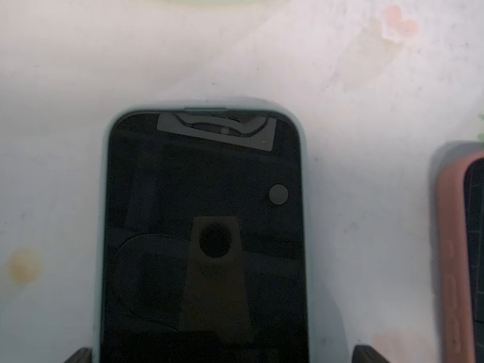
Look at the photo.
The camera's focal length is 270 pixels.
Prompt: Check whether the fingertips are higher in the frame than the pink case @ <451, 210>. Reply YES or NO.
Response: NO.

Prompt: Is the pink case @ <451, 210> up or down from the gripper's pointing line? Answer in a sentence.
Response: For pointing at the pink case @ <451, 210>, the required vertical shift in the gripper frame is up.

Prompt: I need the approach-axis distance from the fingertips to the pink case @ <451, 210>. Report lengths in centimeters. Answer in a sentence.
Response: The remaining forward travel before the fingers are even with the pink case @ <451, 210> is 2.5 centimeters.

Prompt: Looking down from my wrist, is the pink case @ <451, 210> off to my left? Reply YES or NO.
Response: NO

